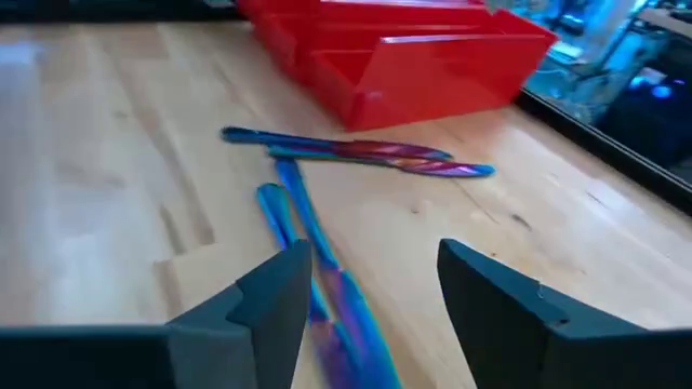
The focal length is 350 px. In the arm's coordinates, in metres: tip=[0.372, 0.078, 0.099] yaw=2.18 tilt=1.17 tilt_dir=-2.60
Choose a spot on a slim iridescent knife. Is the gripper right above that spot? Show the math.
Slim iridescent knife: at (234, 134)
Spot straight below the gripper: (330, 381)
Error right in the picture ≈ -0.100 m
Error up in the picture ≈ 0.209 m
Picture right, in the arm's axes = (cos(yaw), sin(yaw)) = (cos(2.18), sin(2.18)) = (-0.572, 0.820)
Picture up, in the arm's axes = (-sin(yaw), cos(yaw)) = (-0.820, -0.572)
Move = error right × picture right + error up × picture up = -0.100 × (-0.572, 0.820) + 0.209 × (-0.820, -0.572) = (-0.114, -0.202) m
Goal = tip + move = (0.372, 0.078) + (-0.114, -0.202) = (0.258, -0.124) m
Distance to move = √((-0.114)² + (-0.202)²) = 0.232 m
Lined up (within 0.02 m)? 0.232 ≥ 0.02, so no
